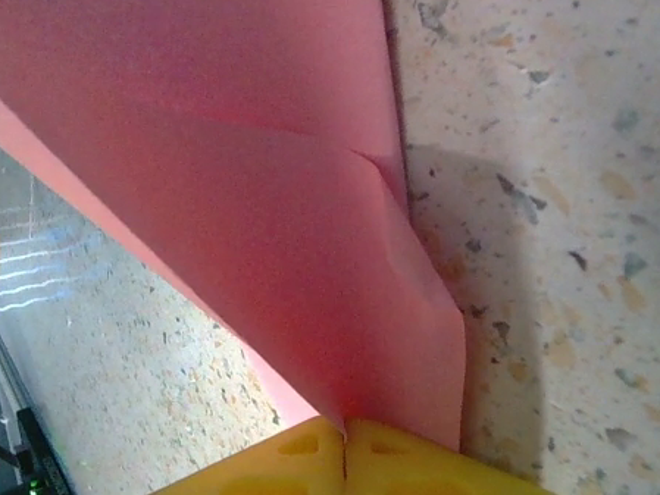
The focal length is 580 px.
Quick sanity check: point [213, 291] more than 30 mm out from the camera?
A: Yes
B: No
A

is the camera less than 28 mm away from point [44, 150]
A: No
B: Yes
A

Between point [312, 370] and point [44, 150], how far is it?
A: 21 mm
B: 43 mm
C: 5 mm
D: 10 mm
B

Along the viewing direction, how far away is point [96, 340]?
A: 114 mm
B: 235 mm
B

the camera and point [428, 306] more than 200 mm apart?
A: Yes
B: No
B

